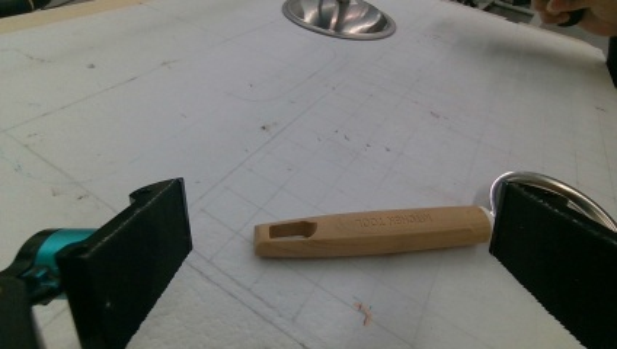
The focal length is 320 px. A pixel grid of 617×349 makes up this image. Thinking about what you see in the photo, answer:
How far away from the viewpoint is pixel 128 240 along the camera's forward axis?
0.064m

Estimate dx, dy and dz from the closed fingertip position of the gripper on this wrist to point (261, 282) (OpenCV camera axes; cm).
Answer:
(-3.1, 4.1, 2.7)

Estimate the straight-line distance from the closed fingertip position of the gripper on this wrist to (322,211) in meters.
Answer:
0.063

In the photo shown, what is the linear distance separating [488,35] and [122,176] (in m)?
0.490

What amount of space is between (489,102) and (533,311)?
0.210m

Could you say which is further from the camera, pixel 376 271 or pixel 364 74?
pixel 364 74

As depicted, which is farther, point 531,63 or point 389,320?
point 531,63

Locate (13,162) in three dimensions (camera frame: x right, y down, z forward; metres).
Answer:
(-0.159, -0.007, 0.170)

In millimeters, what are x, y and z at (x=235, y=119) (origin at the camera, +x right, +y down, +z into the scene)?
(-52, -39, 223)

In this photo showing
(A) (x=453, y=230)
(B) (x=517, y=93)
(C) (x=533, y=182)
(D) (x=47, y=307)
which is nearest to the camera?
(D) (x=47, y=307)

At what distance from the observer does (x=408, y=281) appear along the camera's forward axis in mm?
152

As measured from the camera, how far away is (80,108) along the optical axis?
0.209 meters

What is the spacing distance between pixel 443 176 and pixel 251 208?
0.423 feet

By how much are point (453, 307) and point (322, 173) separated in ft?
0.326

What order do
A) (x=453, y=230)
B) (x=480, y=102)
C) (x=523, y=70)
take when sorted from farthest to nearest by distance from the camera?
(x=523, y=70), (x=480, y=102), (x=453, y=230)

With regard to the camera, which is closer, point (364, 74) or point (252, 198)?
point (252, 198)

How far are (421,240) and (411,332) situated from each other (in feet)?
0.140

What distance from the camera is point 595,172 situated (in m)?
0.240

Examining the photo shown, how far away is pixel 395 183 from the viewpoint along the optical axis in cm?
19.9

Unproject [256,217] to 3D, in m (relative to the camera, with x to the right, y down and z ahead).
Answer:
(-0.027, 0.022, 0.166)

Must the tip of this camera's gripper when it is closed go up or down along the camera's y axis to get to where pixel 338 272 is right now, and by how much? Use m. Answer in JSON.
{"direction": "down", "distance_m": 0.039}

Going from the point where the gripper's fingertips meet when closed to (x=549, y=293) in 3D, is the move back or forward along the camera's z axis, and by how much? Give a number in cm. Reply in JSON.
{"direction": "back", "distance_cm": 4.2}

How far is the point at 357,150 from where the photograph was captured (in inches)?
8.56

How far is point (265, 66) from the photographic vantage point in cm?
28.6

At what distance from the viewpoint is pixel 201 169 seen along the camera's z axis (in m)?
0.185

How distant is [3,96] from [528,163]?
1.214 feet

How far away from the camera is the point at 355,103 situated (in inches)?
10.27
